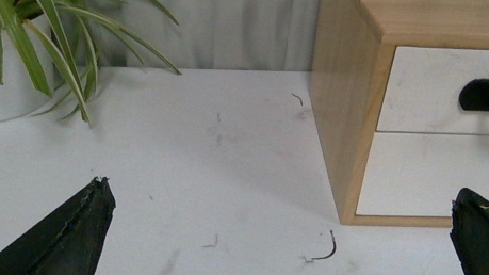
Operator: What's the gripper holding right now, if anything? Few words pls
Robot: nothing, it's empty
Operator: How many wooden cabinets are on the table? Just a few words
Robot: one cabinet
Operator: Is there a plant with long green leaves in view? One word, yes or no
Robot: Yes
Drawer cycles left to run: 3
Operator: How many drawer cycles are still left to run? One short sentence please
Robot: There are 3 drawer cycles left to run.
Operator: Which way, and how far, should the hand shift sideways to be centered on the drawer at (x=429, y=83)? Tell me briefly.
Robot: Around 14.4 centimeters right.
